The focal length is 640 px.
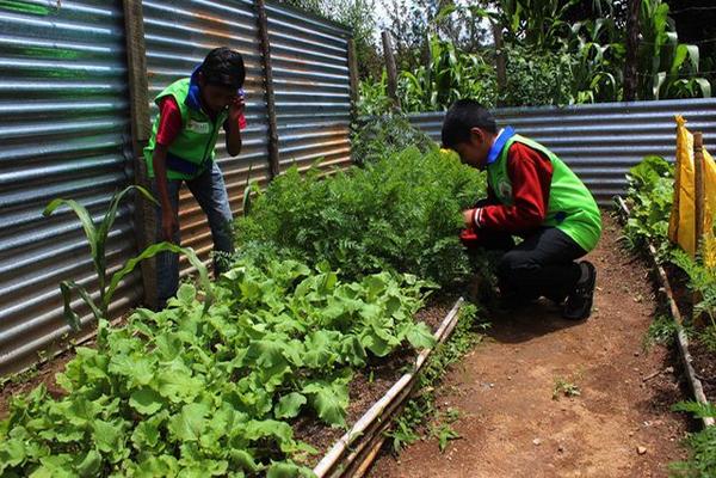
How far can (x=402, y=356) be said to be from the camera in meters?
3.03

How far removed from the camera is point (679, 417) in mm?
2807

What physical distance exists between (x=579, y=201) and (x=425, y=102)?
523cm

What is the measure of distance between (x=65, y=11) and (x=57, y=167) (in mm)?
930

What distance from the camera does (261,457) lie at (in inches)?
83.6

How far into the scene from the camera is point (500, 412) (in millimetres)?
3016

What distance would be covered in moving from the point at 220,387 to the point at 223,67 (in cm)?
200

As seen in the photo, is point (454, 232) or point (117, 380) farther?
point (454, 232)

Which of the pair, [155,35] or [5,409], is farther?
[155,35]

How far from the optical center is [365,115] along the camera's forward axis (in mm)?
8375

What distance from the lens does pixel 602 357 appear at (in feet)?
11.6

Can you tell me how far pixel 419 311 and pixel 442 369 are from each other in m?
0.47

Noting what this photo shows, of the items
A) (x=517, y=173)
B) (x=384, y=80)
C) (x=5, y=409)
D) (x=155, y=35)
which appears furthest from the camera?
(x=384, y=80)

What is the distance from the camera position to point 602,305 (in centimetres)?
438

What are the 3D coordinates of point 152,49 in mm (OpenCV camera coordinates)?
(-1463, -1345, 4547)

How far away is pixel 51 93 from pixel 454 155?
2.77m

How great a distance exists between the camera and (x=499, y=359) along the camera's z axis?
11.7ft

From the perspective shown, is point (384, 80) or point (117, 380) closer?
point (117, 380)

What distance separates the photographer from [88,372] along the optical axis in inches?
85.9

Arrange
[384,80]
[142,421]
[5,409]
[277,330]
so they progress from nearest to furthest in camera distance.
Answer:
[142,421]
[277,330]
[5,409]
[384,80]

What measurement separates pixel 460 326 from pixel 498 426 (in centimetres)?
87

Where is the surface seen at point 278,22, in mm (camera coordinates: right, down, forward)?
(-807, -2202, 6504)

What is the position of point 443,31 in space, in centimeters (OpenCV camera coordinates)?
(179, -433, 1338)
